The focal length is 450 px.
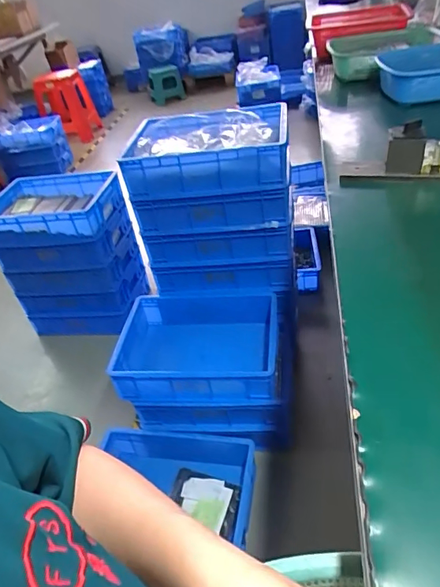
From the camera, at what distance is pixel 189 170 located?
42.55 inches

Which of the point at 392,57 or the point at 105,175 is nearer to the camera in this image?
the point at 392,57

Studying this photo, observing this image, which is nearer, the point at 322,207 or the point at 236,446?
the point at 236,446

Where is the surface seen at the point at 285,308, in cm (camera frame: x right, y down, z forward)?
(18.5, 4.2, 129.1)

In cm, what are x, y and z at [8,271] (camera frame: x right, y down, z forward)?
(-71.7, -7.6, 153.7)

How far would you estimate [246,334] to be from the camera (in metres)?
1.299

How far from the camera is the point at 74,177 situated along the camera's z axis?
1.604 meters

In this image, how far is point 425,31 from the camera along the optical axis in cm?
117.9

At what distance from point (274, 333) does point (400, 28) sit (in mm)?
879

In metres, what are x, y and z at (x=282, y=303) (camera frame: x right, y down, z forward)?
(0.177, 0.028, 1.284)

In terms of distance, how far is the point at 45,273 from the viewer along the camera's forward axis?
5.060ft

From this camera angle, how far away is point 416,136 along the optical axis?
693 mm

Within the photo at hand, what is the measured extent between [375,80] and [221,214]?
1.615 feet

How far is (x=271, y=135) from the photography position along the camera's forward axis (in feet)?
3.580

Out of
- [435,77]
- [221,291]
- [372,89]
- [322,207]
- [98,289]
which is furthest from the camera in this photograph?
[322,207]

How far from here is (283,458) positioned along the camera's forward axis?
1.181 m

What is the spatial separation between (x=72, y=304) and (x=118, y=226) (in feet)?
1.060

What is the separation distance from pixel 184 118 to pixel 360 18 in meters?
0.592

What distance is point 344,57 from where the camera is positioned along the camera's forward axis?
1.148 meters

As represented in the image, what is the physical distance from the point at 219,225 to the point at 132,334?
14.88 inches

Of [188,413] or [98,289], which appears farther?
[98,289]

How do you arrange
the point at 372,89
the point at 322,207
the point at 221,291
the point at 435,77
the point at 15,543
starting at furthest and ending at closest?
1. the point at 322,207
2. the point at 221,291
3. the point at 372,89
4. the point at 435,77
5. the point at 15,543

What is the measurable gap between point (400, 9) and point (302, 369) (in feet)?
3.549
